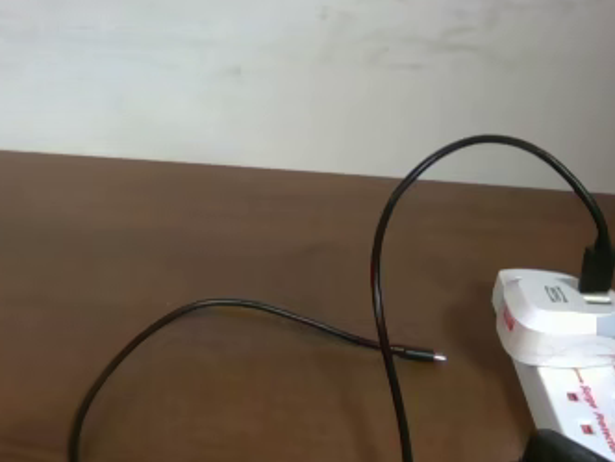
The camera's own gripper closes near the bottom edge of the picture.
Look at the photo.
Which side of the fingers is the white socket at (612, 409) on, and how far over in millimeters? 190 mm right, roughly.
Tell me the distance between the camera and the white socket at (612, 409). Answer in millimeters. 302 mm.
